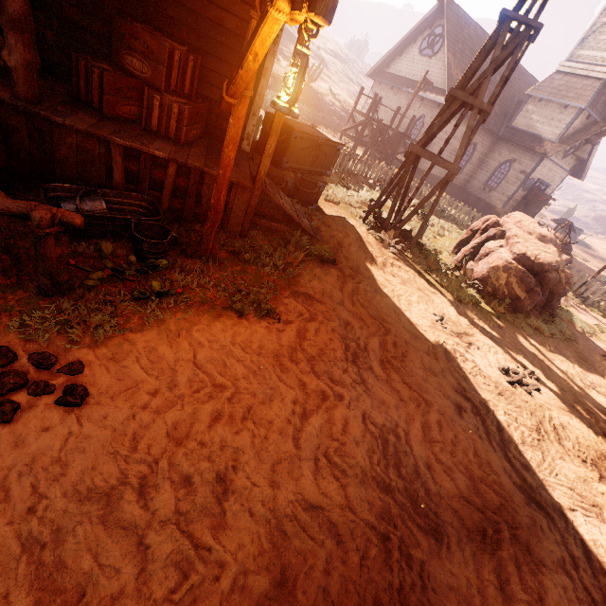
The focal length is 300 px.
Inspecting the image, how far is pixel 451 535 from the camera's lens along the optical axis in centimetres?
280

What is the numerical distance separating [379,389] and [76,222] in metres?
3.73

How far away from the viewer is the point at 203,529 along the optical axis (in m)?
2.13

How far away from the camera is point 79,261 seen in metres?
3.56

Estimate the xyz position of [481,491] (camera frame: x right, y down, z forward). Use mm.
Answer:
(1965, 2080, 3336)

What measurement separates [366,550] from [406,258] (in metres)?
7.14

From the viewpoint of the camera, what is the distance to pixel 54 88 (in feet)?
15.1

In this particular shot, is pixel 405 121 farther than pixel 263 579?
Yes

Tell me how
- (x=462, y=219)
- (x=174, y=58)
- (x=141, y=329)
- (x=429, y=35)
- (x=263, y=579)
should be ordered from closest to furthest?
(x=263, y=579), (x=141, y=329), (x=174, y=58), (x=462, y=219), (x=429, y=35)

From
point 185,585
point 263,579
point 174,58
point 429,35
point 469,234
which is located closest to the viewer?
point 185,585

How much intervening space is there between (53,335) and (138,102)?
4.11 m

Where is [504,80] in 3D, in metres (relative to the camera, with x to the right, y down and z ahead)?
(4.61, -5.09, 6.94)

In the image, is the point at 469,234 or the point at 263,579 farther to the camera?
the point at 469,234

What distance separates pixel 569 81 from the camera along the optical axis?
1970 centimetres

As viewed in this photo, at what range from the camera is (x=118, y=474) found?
85.7 inches

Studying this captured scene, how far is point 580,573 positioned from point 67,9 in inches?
383

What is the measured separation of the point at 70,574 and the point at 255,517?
1123mm

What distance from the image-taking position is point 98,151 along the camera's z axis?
4.27 m

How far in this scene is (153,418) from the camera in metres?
2.57

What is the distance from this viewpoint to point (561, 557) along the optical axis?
3080 millimetres

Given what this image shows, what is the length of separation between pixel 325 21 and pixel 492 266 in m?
8.01

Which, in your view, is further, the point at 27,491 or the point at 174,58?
the point at 174,58

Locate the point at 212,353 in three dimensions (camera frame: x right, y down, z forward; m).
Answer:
(-0.99, 0.56, 3.33)
